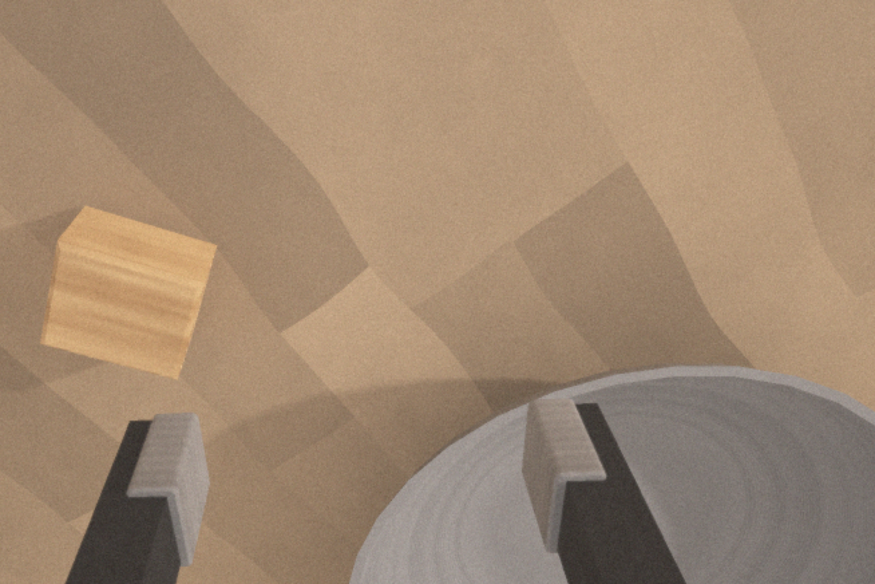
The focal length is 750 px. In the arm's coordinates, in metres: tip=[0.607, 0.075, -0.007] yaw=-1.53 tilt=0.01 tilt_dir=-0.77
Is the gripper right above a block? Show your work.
Block: at (126, 292)
Where the gripper would land: (355, 281)
Offset right in the image ~ -0.057 m
Offset up in the image ~ 0.012 m
Image right, in the arm's axes = (cos(yaw), sin(yaw)) = (cos(-1.53), sin(-1.53)) = (0.041, -0.999)
Image up, in the arm's axes = (-sin(yaw), cos(yaw)) = (0.999, 0.041)
Move = offset right * image right + offset up * image up = -0.057 * (0.041, -0.999) + 0.012 * (0.999, 0.041) = (0.010, 0.057) m
Target = tip + move = (0.607, 0.075) + (0.010, 0.057) = (0.617, 0.132) m
Length of the move = sqrt(0.010**2 + 0.057**2) = 0.058 m
Lined up (within 0.02 m)? 0.058 >= 0.02, so no
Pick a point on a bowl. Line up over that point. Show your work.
Bowl: at (711, 488)
Where the gripper would land: (355, 281)
Offset right in the image ~ 0.116 m
Offset up in the image ~ -0.081 m
Image right, in the arm's axes = (cos(yaw), sin(yaw)) = (cos(-1.53), sin(-1.53)) = (0.041, -0.999)
Image up, in the arm's axes = (-sin(yaw), cos(yaw)) = (0.999, 0.041)
Move = offset right * image right + offset up * image up = 0.116 * (0.041, -0.999) + (-0.081) * (0.999, 0.041) = (-0.076, -0.119) m
Target = tip + move = (0.607, 0.075) + (-0.076, -0.119) = (0.531, -0.044) m
Length of the move = sqrt((-0.076)**2 + (-0.119)**2) = 0.141 m
Lined up to begin with (within 0.02 m)? 0.141 >= 0.02, so no
